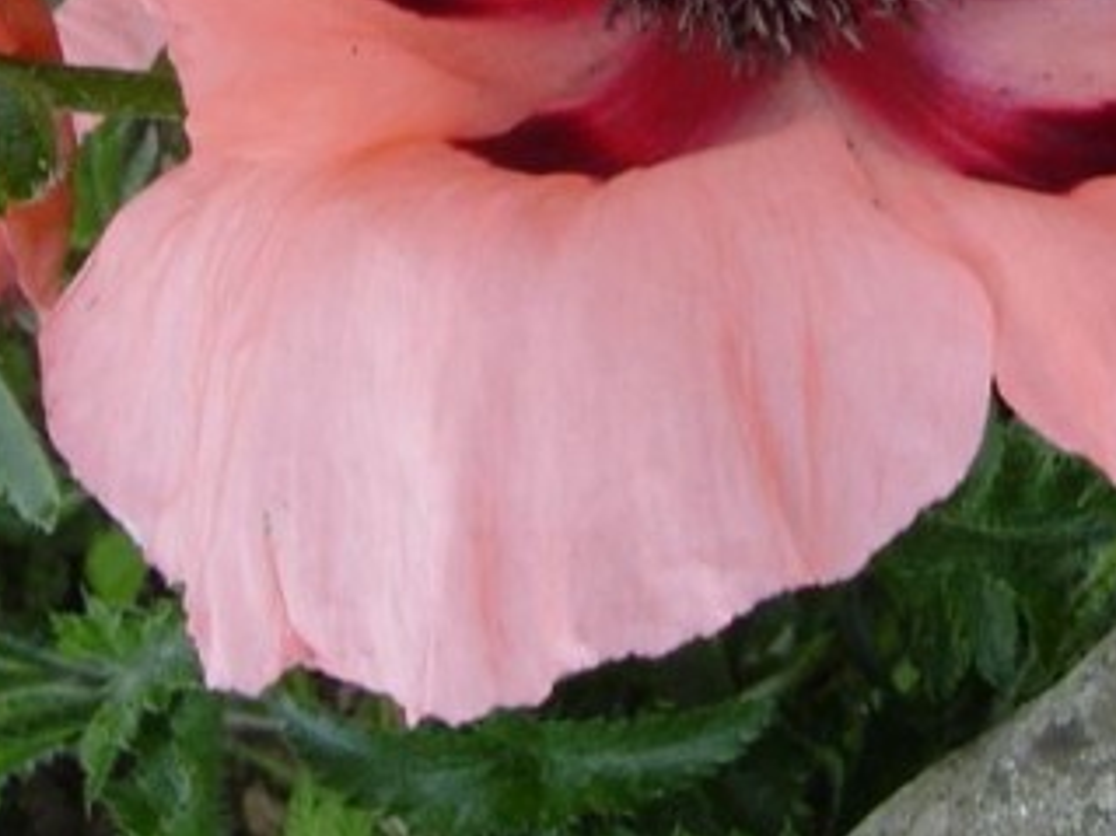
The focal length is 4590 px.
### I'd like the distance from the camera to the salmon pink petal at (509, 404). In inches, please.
14.3 inches

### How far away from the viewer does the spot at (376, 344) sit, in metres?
0.369 metres

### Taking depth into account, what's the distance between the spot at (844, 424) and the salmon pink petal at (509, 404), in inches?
1.0 inches

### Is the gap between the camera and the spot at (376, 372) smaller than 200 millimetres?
nope

